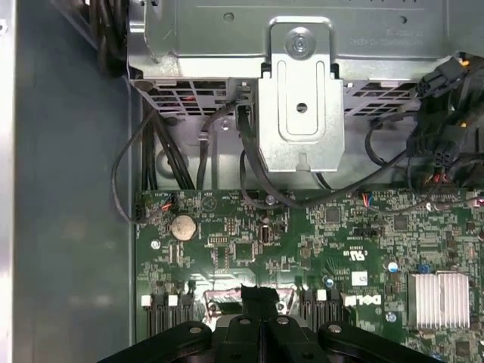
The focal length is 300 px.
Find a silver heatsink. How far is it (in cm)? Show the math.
Location: (437, 296)
Edges: (409, 301), (468, 299)
Apparent span = sqrt((468 - 409)^2 + (301 - 299)^2) = 59 px
True span ≈ 4.7 cm
Depth = focal length * true span / apparent span = 300 * 4.7 / 59 = 23.9 cm
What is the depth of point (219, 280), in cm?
24.7
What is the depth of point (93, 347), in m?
0.176
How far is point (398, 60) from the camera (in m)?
0.173
